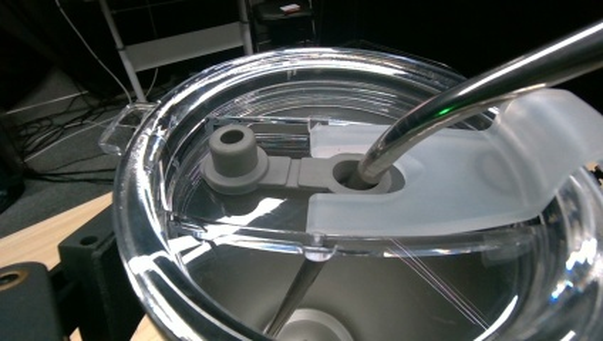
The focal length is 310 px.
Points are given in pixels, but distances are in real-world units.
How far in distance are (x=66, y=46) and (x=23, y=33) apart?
0.20 m

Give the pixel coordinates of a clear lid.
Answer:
[342, 206]

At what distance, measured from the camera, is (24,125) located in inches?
73.67

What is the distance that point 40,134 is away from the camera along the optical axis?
1.79m

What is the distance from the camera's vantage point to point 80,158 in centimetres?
159.4

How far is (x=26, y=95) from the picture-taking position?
1860mm

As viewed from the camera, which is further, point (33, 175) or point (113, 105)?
point (113, 105)

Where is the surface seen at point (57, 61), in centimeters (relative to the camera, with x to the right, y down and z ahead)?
(-142.8, -63.9, 179.1)

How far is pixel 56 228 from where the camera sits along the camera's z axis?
408mm

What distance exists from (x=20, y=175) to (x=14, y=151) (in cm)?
12.9

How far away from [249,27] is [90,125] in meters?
1.16

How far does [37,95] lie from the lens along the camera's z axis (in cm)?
188.9

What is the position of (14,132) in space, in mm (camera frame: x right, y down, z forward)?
(-1696, -225, 1813)

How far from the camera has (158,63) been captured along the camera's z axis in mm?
1872

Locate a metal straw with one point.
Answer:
[470, 85]

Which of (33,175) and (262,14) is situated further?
(262,14)

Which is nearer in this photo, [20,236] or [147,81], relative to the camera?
[20,236]

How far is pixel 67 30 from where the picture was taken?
5.515 feet

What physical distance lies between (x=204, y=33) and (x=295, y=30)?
623 mm
